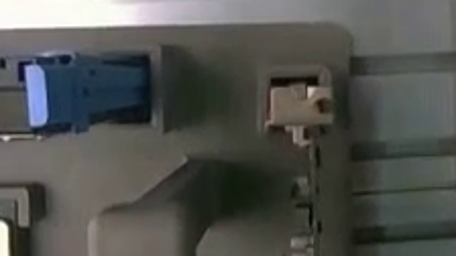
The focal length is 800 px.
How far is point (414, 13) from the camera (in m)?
0.376
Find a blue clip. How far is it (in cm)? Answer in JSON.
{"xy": [76, 90], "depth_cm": 22.2}
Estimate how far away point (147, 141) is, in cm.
36.7
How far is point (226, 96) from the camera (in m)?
0.369
